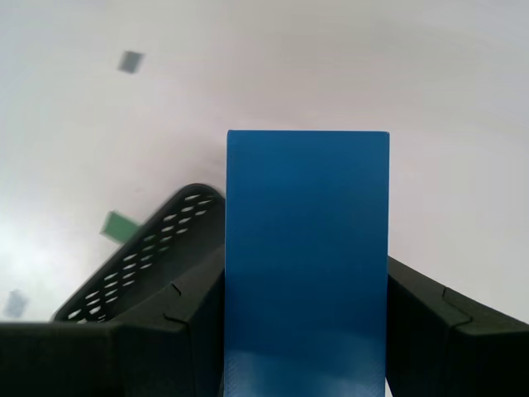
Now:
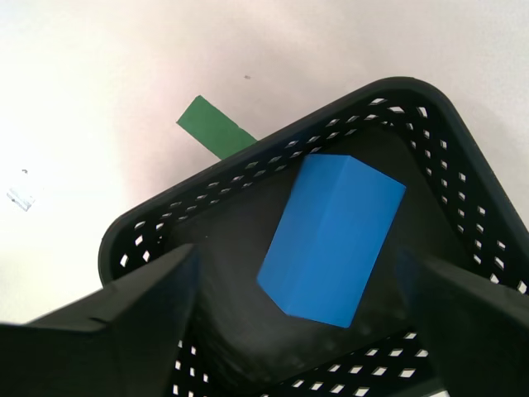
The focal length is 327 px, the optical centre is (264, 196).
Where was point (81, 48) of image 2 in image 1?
out of view
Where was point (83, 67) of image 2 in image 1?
out of view
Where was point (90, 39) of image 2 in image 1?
out of view
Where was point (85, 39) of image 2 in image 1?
out of view
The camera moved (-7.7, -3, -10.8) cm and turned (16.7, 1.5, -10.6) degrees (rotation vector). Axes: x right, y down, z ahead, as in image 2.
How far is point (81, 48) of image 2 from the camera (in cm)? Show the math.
Match in image 1: out of view, so can't triangulate
Depth by eye ≈ 24.5 cm
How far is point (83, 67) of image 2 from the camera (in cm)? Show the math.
Match in image 1: out of view, so can't triangulate
Depth by eye ≈ 24.3 cm
